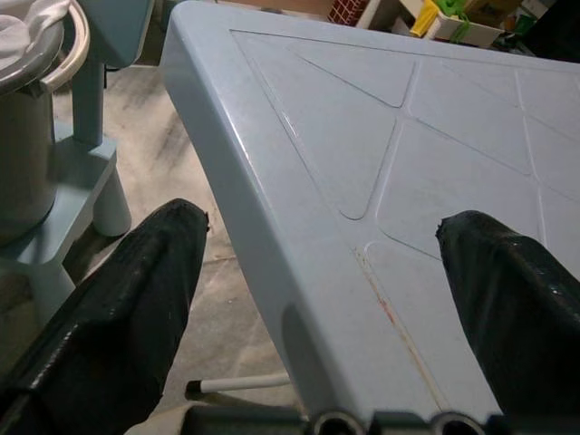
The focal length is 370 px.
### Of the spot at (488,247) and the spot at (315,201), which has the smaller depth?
spot at (488,247)

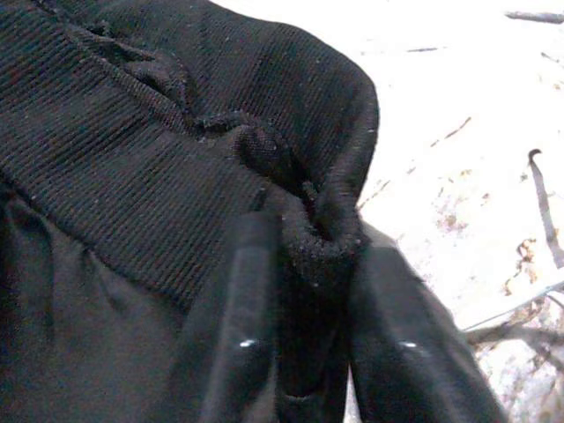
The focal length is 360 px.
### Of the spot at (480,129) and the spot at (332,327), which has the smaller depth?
spot at (332,327)

